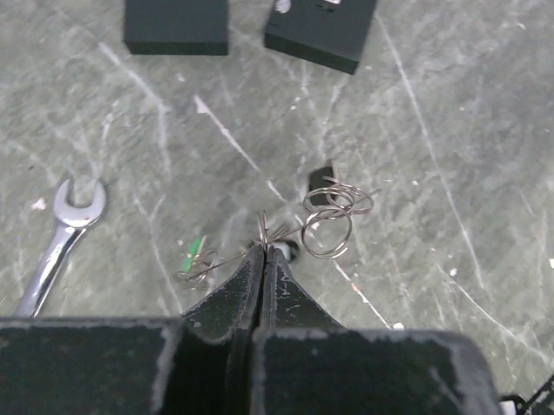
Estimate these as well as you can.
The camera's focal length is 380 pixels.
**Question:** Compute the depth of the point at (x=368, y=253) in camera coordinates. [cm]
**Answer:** 36 cm

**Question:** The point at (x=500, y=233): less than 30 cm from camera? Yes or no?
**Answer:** no

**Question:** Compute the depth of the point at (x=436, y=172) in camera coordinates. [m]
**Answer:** 0.38 m

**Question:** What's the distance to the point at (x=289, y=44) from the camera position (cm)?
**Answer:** 38 cm

